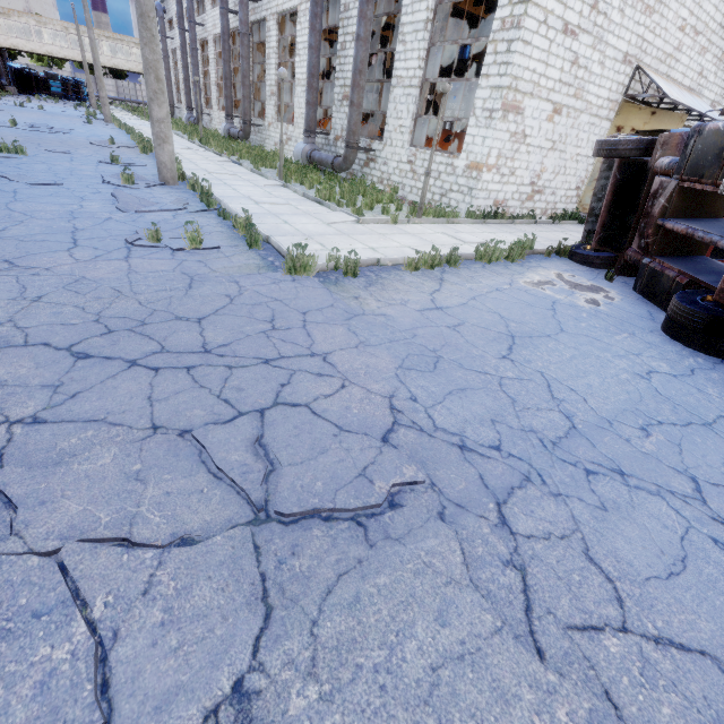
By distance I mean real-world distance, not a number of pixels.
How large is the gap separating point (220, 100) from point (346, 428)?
1542 inches

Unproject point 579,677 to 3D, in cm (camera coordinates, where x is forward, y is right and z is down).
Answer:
(174, 104, 151)

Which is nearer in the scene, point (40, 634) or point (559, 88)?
point (40, 634)

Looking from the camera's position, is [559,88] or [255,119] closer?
[559,88]

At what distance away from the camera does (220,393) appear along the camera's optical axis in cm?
311

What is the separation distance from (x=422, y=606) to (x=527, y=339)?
3894 millimetres

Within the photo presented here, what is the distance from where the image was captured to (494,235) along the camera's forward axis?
10656 mm

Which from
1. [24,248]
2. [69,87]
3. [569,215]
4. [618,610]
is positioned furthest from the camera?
[69,87]

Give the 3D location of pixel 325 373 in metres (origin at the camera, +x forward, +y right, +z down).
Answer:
(3.56, -0.36, 0.12)

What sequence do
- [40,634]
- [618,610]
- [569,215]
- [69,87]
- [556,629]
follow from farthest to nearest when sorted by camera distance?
[69,87], [569,215], [618,610], [556,629], [40,634]

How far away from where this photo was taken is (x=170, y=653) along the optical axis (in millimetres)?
1586

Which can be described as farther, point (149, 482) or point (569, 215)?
point (569, 215)

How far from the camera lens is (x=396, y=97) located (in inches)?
552

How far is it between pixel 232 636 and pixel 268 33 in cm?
2915

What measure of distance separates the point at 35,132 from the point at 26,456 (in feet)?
70.6

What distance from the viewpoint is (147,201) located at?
8.20m

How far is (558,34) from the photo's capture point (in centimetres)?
1045

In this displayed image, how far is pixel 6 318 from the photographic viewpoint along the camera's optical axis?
3615 millimetres

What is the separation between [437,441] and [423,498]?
60 cm

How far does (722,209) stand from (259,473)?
30.0ft

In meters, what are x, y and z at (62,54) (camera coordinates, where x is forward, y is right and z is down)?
(42.94, -35.49, -36.43)

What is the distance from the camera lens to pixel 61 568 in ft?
5.98

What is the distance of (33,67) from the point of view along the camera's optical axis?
5709 centimetres
